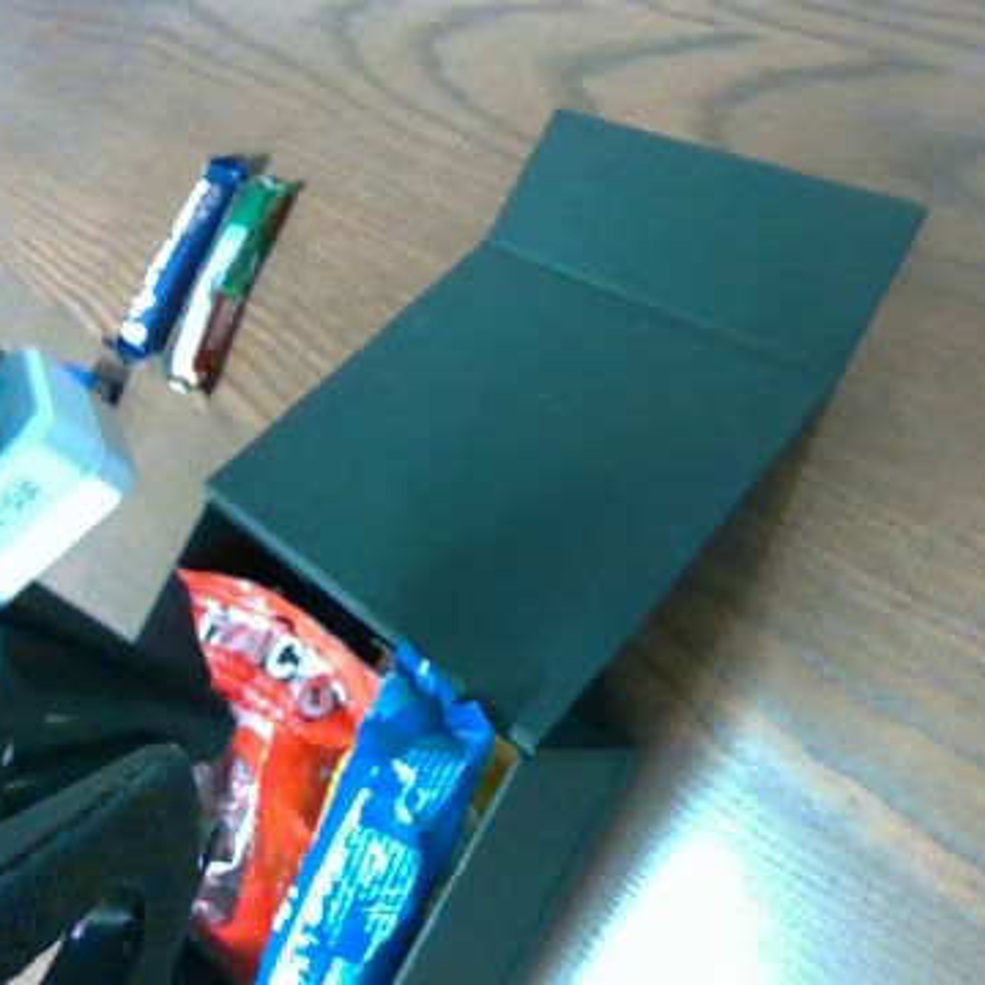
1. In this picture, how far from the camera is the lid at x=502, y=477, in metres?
0.354
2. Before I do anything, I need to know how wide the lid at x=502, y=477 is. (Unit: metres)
0.252
